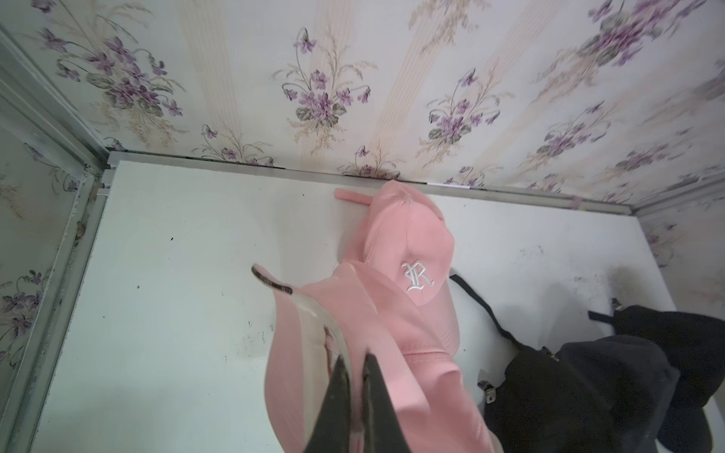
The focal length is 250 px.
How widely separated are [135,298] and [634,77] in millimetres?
718

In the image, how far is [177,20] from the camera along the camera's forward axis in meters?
0.250

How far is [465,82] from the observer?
340 mm

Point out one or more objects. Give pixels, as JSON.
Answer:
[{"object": "pink fabric", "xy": [392, 353]}]

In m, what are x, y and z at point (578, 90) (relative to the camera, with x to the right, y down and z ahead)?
(0.318, -0.179, 0.366)

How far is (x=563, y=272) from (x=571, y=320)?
89 millimetres

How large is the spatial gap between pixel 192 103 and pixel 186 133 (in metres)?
0.059

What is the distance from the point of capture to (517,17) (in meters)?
0.273

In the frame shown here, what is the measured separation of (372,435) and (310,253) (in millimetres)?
348

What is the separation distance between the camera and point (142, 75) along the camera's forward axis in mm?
295

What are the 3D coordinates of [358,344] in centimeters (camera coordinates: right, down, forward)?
(0.0, 4.0, 8.9)

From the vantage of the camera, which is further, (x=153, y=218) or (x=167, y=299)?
(x=153, y=218)

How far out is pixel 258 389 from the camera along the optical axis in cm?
32.2

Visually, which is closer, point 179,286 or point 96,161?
point 179,286

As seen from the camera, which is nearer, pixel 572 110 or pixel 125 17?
pixel 125 17

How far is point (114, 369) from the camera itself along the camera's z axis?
0.959 ft

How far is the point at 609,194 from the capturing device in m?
0.647

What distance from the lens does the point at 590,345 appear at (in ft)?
1.350
